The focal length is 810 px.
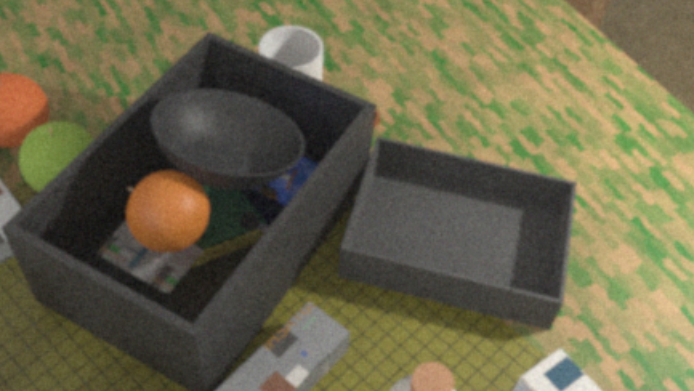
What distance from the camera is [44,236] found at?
722mm

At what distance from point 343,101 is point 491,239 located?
0.695 feet

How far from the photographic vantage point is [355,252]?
2.515 feet

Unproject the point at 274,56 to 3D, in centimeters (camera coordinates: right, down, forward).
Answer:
(-8.5, -16.3, 95.2)

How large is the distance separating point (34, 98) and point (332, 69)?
34.9 centimetres

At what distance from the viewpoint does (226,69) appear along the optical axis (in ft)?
2.825

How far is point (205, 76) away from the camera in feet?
2.832

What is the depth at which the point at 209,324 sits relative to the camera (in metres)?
0.638

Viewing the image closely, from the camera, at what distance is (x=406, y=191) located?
2.878ft

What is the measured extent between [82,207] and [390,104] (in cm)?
38.4

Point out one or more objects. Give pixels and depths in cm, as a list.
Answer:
- card (146, 260): 74.4 cm

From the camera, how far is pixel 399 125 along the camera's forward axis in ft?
3.095

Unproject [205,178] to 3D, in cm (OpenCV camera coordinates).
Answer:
(-12.4, -1.5, 70.5)

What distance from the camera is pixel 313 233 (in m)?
0.786
